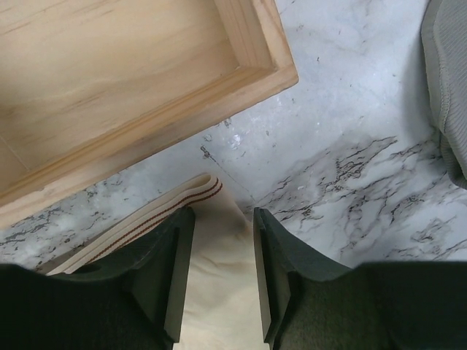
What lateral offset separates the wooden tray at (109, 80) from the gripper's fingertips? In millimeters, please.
46 millimetres left
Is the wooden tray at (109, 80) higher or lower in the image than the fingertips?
higher
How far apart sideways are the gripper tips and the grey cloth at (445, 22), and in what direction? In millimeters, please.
108 millimetres right
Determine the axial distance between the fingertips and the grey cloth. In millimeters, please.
approx. 65 millimetres
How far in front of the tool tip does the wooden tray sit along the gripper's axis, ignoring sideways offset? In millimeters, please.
approx. 27 millimetres
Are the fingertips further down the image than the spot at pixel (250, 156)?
yes
